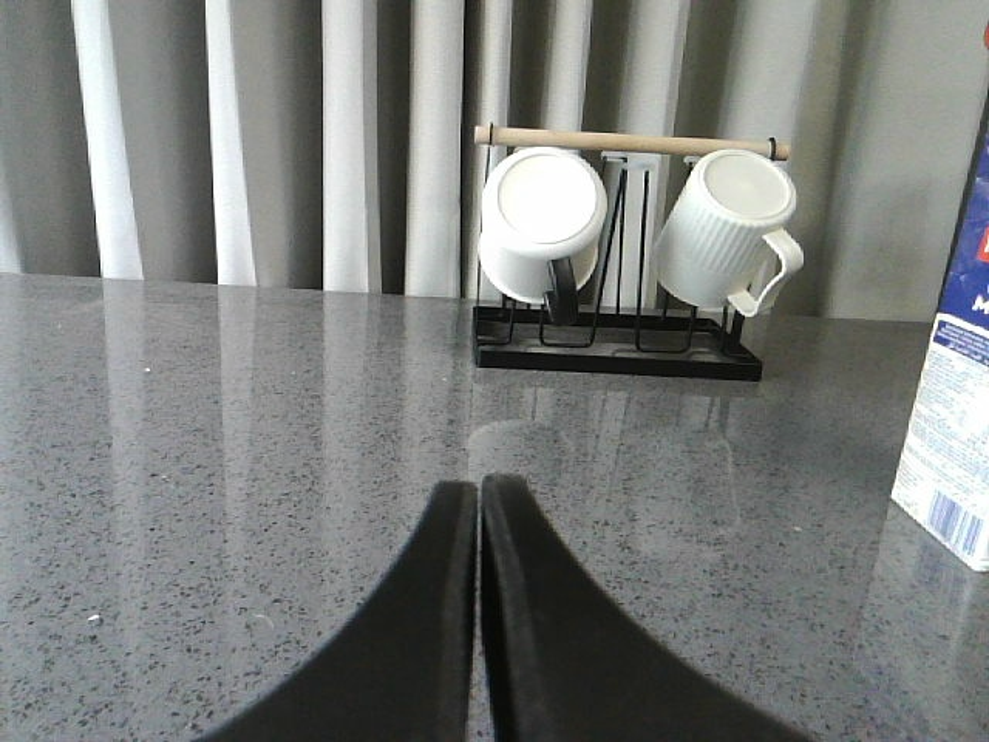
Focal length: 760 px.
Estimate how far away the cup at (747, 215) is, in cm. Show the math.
Actual size ≈ 11.7 cm
Opposite edges: (702, 308), (773, 164)
Apparent size = sqrt((773 - 702)^2 + (308 - 164)^2) = 161 px
Depth = focal length * actual size / apparent size = 760 * 11.7 / 161 = 55.2 cm
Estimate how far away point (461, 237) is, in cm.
76.2
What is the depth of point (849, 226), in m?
0.789
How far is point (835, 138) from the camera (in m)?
0.786
